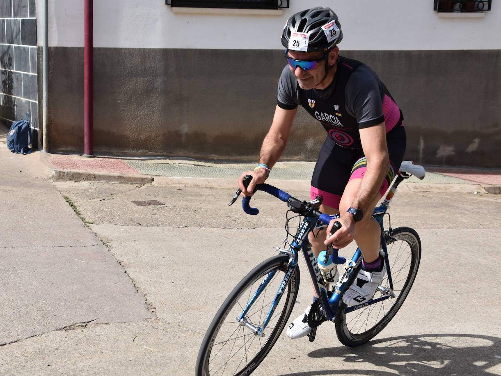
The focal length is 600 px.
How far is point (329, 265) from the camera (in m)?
3.535
